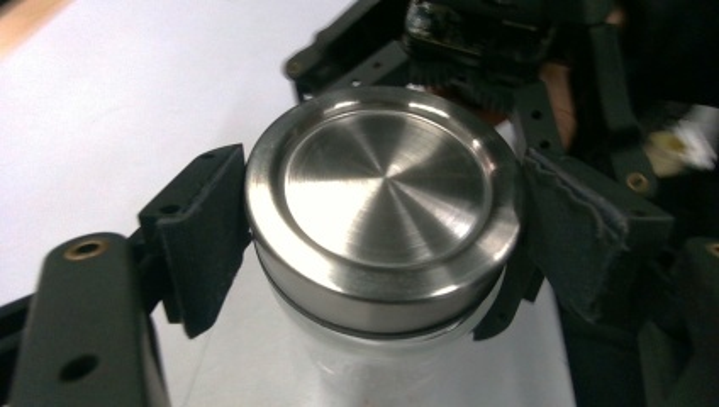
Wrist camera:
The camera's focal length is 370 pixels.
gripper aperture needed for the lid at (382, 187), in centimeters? I'd say 6.5 cm.
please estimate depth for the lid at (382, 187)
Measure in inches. Looks like 3.7 in.
